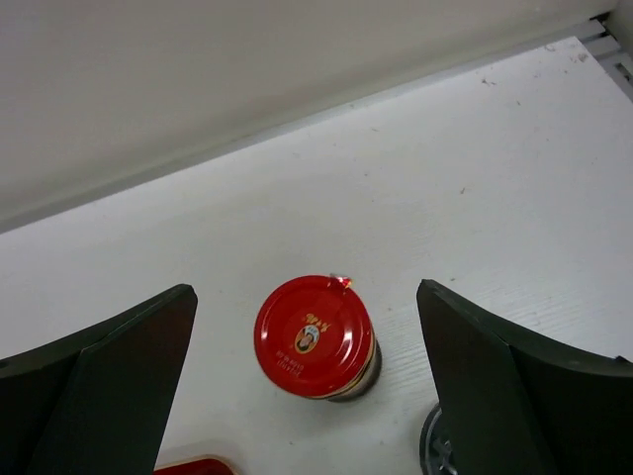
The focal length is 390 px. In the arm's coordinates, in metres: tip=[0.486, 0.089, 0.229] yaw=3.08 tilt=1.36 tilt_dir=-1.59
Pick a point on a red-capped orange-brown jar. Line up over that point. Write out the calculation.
Red-capped orange-brown jar: pixel (317, 348)
Going straight down, the gripper lands at: (337, 334)
Error right in the image ≈ -0.011 m
Error up in the image ≈ -0.007 m
Image right, in the arm's axes = (cos(yaw), sin(yaw)) = (cos(3.08), sin(3.08)) = (-0.998, 0.062)
Image up, in the arm's axes = (-sin(yaw), cos(yaw)) = (-0.062, -0.998)
Move = error right · image right + error up · image up = -0.011 · (-0.998, 0.062) + (-0.007) · (-0.062, -0.998) = (0.011, 0.006) m
Target = tip + move = (0.486, 0.089) + (0.011, 0.006) = (0.497, 0.095) m
Distance to move = √(0.011² + 0.006²) = 0.013 m
Lined up to begin with (within 0.02 m)? 0.013 < 0.02, so yes
